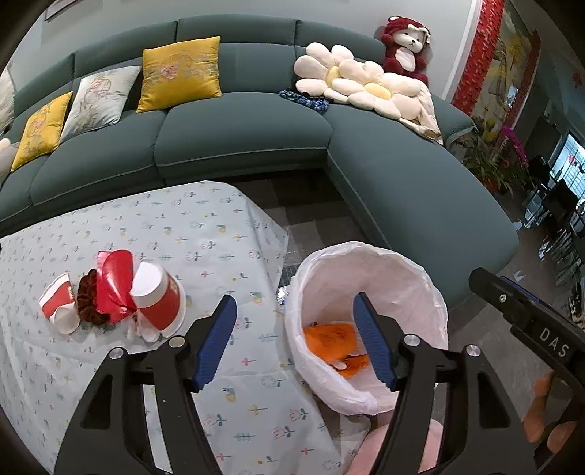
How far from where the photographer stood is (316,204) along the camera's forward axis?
1.09 metres

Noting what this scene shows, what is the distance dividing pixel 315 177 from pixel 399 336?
1.13 metres

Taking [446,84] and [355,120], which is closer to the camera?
[355,120]

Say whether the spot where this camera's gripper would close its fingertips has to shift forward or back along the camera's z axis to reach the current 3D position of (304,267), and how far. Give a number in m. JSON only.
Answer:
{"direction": "forward", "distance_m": 0.165}

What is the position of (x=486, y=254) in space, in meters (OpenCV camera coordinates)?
(0.601, 0.053, 0.509)

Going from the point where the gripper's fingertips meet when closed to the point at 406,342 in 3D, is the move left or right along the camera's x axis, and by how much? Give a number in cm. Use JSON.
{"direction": "right", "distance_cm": 4.3}

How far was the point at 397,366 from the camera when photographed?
0.213 ft

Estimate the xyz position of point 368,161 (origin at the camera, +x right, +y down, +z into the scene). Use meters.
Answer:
(0.246, -0.251, 0.686)

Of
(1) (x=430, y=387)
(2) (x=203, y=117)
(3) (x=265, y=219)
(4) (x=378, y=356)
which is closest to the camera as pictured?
(1) (x=430, y=387)

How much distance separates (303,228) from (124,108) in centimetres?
112.1

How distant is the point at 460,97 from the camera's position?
1.10m

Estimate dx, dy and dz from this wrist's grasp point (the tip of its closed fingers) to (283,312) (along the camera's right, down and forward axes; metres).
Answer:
(-0.014, 0.065, 0.156)

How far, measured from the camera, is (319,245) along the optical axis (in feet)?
3.06

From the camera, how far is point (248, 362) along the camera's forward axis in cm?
23.5

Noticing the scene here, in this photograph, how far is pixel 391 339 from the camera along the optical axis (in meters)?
0.08

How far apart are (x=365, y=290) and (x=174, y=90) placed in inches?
43.00

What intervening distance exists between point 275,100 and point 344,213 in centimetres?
63.5

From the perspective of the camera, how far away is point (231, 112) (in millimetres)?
763

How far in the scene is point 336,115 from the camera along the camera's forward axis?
899 millimetres

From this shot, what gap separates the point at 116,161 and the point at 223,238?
0.63 metres

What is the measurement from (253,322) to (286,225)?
72.8 cm

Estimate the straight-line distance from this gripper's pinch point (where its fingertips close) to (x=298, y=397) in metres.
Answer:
0.17

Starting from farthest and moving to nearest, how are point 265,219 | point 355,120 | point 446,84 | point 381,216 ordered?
point 446,84 > point 355,120 > point 381,216 > point 265,219

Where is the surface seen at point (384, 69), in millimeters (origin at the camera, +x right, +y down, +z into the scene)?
(638, -1183, 1161)

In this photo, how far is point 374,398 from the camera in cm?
19.6

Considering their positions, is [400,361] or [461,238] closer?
[400,361]

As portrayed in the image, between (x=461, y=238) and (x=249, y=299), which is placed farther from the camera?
(x=461, y=238)
